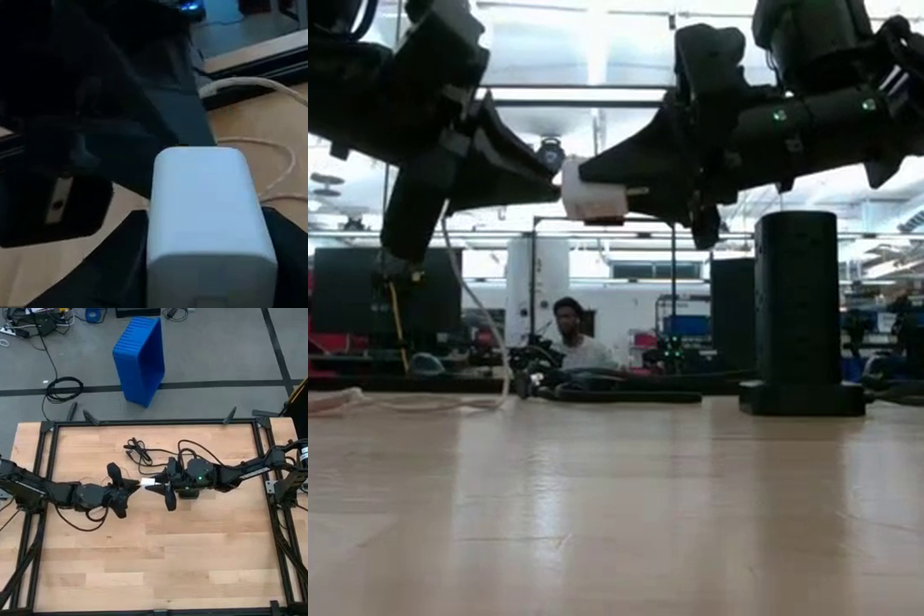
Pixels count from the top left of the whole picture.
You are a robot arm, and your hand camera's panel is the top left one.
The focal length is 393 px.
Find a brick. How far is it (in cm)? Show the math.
Position in the image: (209, 237)
Opposite edges: (146, 260), (277, 260)
Size in the image = 277 − 146 = 131 px
True size ≈ 2.3 cm
Distance = focal length × true size / size in the image = 393 × 2.3 / 131 = 6.9 cm
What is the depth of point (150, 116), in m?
0.12
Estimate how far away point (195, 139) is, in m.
0.12
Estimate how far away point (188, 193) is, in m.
0.08
